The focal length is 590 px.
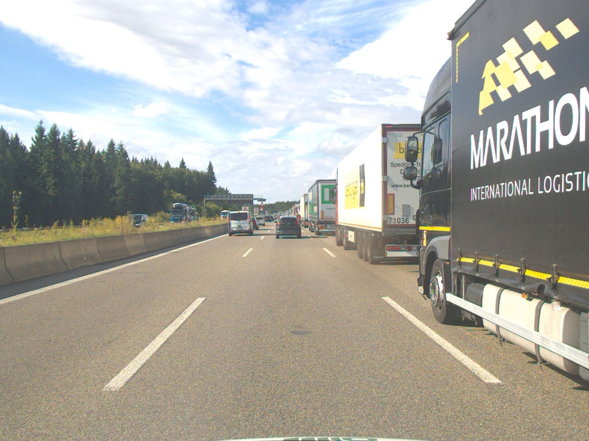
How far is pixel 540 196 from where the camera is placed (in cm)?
525

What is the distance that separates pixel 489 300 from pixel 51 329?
5.67 m

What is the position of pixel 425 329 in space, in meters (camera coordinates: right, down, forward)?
(1.79, 1.41, 8.09)

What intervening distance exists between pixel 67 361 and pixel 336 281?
8.55m

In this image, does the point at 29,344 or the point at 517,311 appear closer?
the point at 517,311

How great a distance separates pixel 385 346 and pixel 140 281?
853cm

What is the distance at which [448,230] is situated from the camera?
8.15m

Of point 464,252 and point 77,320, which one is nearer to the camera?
point 464,252

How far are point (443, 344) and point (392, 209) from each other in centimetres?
956

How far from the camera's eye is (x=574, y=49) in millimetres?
4700

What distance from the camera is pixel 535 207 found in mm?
5314

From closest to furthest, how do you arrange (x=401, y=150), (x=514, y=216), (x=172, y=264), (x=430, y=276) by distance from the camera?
(x=514, y=216), (x=430, y=276), (x=401, y=150), (x=172, y=264)

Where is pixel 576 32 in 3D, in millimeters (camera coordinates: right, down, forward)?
(2214, -1407, 4641)

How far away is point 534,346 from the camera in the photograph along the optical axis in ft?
18.3

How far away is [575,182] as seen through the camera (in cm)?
454

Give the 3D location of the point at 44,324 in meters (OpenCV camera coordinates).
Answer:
(-3.50, 1.39, 8.37)

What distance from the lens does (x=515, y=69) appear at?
582 centimetres

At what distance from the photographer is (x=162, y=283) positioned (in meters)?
13.9

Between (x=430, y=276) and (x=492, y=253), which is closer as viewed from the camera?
(x=492, y=253)

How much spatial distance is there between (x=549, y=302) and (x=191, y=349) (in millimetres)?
3900

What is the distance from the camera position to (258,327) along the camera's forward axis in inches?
323

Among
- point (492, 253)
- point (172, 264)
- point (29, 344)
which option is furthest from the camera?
point (172, 264)

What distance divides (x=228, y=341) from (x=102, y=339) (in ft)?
5.26
